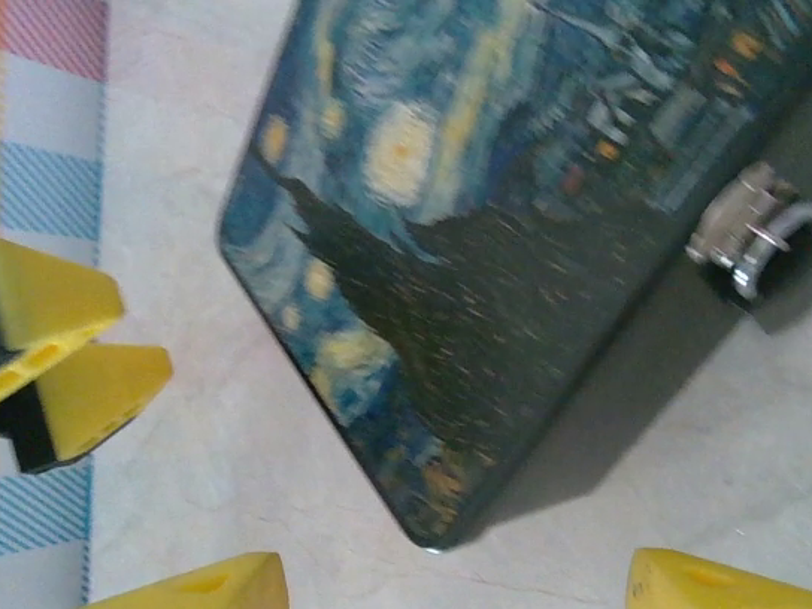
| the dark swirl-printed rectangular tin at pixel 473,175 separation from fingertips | 106 mm |
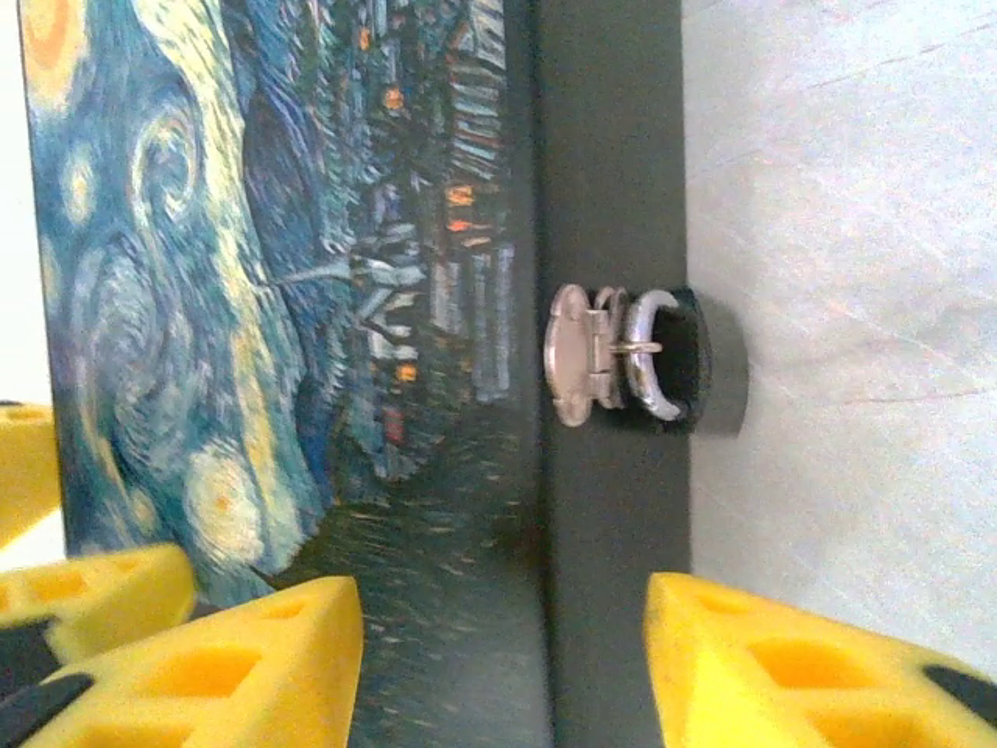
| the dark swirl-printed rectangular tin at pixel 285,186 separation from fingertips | 92 mm |
